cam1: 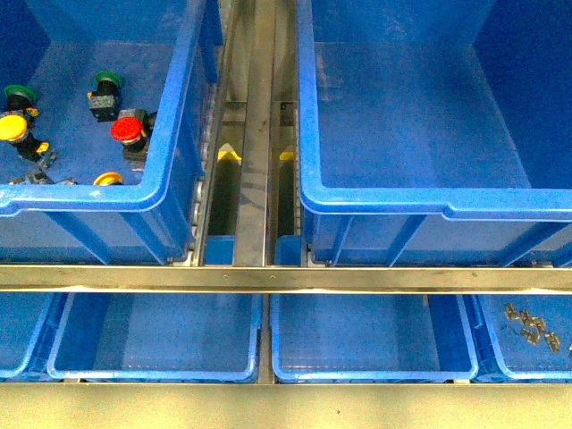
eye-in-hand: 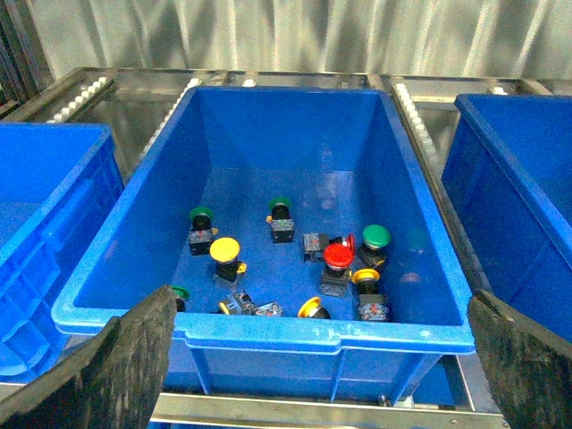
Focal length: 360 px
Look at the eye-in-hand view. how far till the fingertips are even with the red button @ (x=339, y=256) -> ~32.5 cm.
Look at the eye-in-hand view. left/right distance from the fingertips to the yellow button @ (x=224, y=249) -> Left: 9.4 cm.
